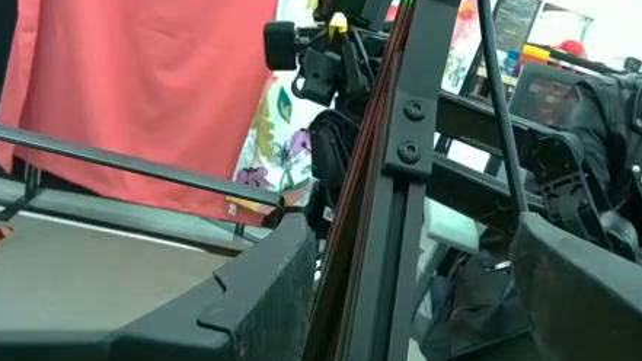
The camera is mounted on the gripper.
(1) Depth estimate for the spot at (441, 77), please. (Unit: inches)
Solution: 7.0 in
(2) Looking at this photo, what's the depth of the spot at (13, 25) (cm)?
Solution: 150.4 cm
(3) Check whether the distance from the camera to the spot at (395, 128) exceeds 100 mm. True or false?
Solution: true
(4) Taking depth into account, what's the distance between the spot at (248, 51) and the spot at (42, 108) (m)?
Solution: 0.712 m
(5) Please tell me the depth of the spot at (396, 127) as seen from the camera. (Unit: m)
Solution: 0.168 m
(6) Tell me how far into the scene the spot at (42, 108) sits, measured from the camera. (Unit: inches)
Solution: 65.9 in
